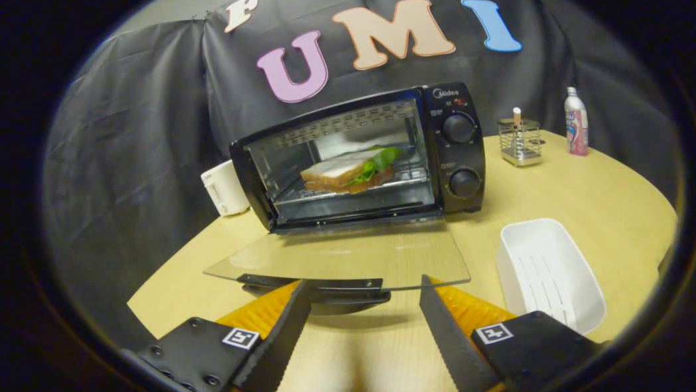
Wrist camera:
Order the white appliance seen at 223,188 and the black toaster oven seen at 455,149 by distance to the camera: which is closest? black toaster oven
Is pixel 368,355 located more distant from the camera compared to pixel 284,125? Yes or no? no
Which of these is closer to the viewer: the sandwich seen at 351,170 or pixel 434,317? pixel 434,317
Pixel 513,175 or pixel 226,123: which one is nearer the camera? pixel 513,175
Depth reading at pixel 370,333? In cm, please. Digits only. 16.6
